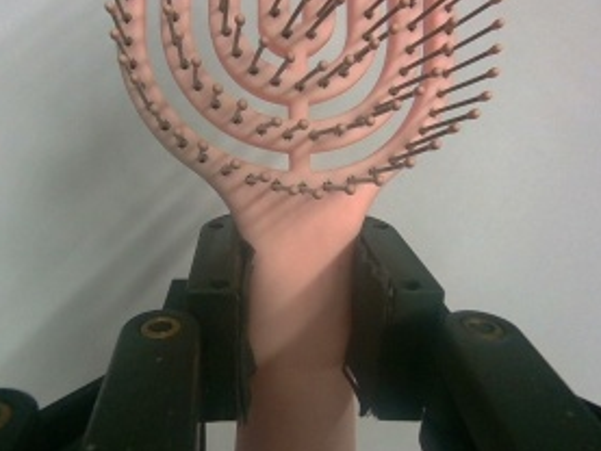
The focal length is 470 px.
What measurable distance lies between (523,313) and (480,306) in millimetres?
19

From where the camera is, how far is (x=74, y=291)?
167 mm

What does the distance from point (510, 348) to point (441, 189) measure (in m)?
0.145

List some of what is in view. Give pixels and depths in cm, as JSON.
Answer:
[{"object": "pink handle", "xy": [300, 337], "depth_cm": 9.4}]

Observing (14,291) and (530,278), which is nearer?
(14,291)

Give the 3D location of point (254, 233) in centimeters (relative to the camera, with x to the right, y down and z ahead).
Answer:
(-0.9, 0.1, 9.0)

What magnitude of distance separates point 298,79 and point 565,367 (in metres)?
0.178

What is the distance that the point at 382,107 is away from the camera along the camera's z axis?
85mm

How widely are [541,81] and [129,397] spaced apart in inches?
9.42

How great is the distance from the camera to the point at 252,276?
0.302ft

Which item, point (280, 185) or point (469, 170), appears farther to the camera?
point (469, 170)

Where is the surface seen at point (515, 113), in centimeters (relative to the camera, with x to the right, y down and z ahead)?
(9.7, -5.1, 22.6)

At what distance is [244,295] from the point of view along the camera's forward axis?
8.7 cm

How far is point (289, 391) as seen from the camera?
0.307 ft

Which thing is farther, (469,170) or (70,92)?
(469,170)

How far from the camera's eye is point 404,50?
85mm

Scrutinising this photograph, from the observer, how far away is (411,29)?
8.5cm

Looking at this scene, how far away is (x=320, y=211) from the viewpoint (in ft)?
0.301
